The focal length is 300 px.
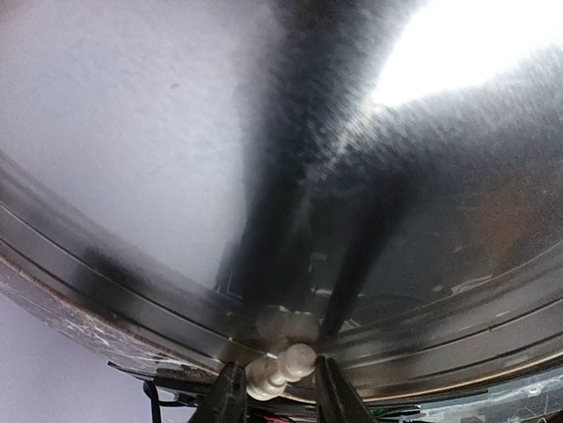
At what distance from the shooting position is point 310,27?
0.026 m

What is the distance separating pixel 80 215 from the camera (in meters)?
0.063

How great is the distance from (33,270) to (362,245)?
0.099m

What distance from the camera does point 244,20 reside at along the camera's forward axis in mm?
27

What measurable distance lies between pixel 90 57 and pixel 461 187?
0.053 metres

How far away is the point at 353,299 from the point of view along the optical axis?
0.064m

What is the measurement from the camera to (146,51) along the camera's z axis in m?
0.031

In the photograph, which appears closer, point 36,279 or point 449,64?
point 449,64

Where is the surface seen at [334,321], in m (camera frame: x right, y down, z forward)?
(0.016, 0.028, 0.075)

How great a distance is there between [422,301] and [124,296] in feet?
0.297

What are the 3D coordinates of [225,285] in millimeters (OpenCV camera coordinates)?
(-12, 18, 71)

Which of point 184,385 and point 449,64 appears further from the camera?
point 184,385

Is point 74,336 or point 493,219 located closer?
point 493,219

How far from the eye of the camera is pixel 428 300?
5.8cm

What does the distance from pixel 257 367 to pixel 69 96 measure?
98 millimetres

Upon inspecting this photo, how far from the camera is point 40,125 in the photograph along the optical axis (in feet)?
0.142

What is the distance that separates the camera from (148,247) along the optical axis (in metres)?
0.066

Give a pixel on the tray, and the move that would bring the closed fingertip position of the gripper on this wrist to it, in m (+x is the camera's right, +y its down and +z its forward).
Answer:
(132,132), offset (-0.024, -0.066, -0.051)
